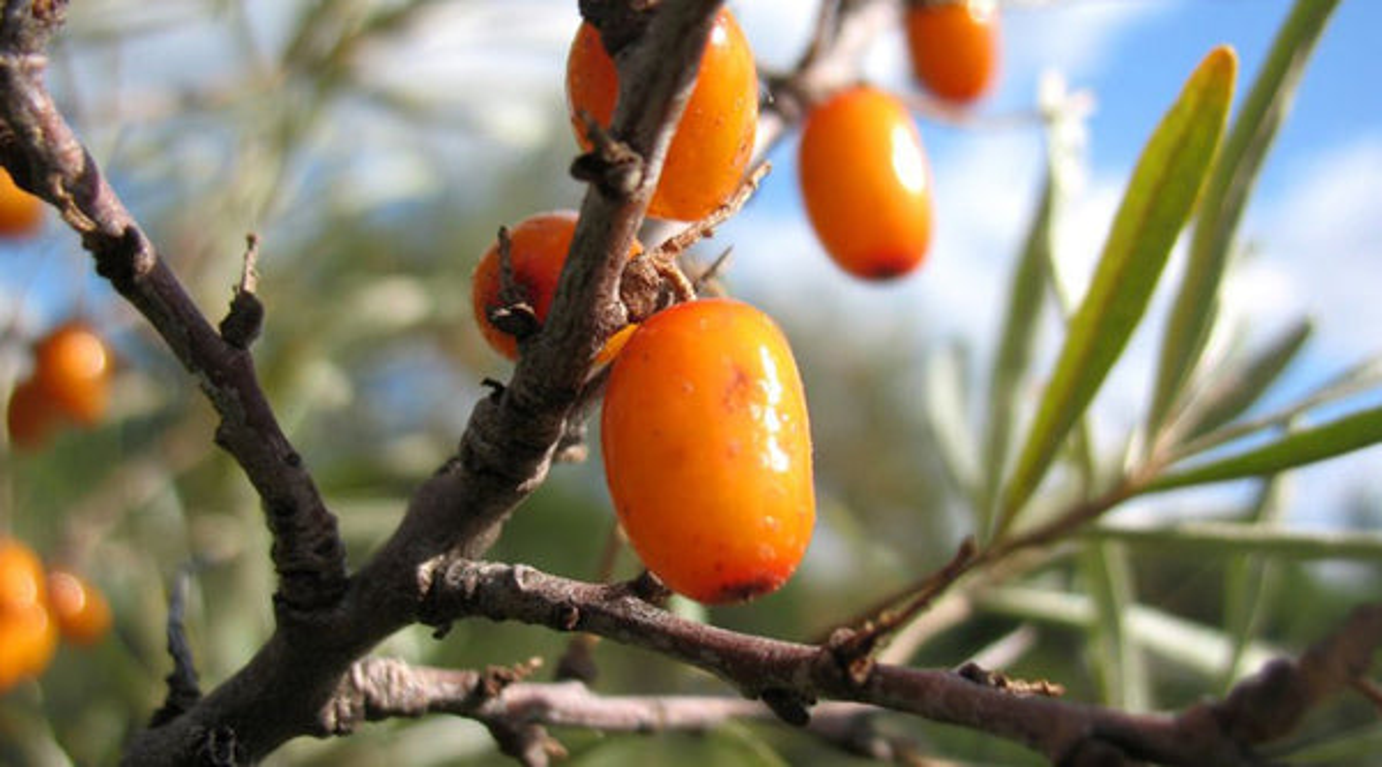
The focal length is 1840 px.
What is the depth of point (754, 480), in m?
0.062
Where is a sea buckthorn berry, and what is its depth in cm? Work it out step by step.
Position in the image: (710, 450)
Edge pixels: (692, 302), (729, 600)
Apparent size = √((729 − 692)² + (600 − 302)²) = 300 px
Actual size ≈ 1.0 cm
Distance = focal length × actual size / apparent size = 1840 × 1.0 / 300 = 6.1 cm
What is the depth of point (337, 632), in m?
0.068
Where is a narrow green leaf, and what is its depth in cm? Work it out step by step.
Position in the image: (1127, 268)
Edge pixels: (1003, 530), (1228, 51)
Apparent size = √((1228 − 1003)² + (530 − 51)²) = 529 px
Actual size ≈ 2.1 cm
Distance = focal length × actual size / apparent size = 1840 × 2.1 / 529 = 7.3 cm
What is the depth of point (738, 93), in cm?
6.7
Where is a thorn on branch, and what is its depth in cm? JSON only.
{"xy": [180, 655], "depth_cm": 7.5}
